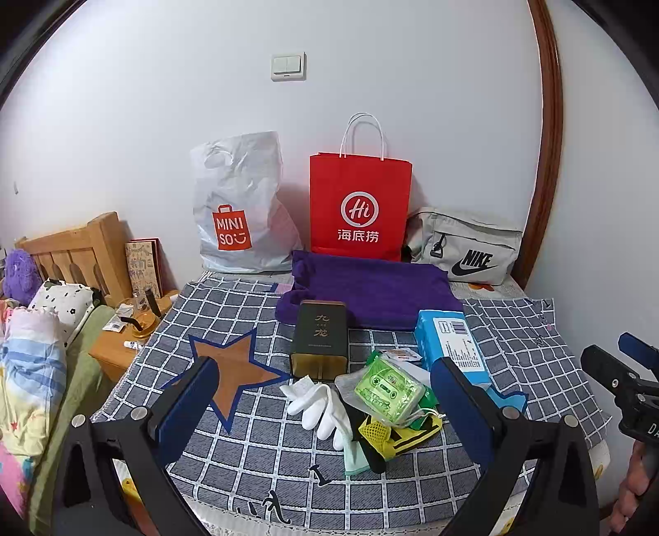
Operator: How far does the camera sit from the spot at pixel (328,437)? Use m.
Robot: 0.280 meters
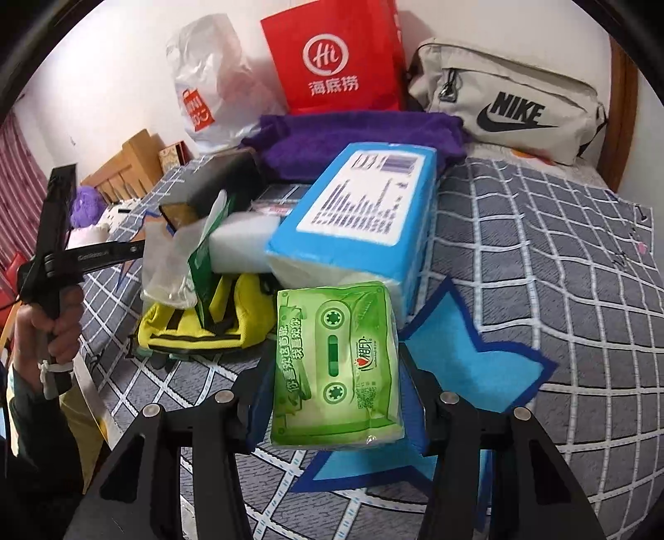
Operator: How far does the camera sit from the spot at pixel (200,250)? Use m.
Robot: 0.146 meters
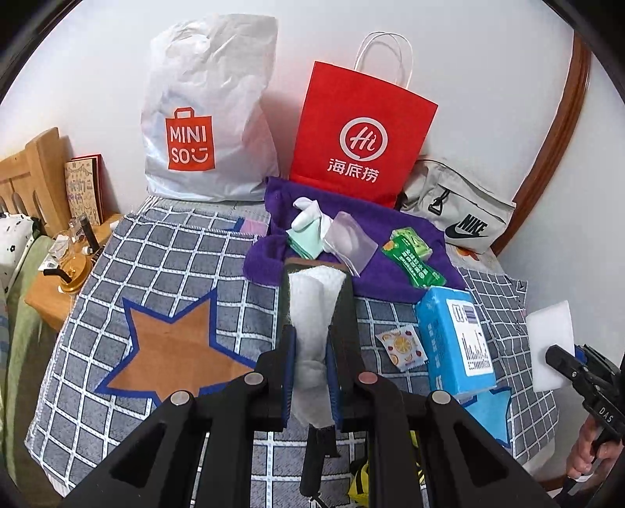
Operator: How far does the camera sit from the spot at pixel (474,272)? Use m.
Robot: 0.466 meters
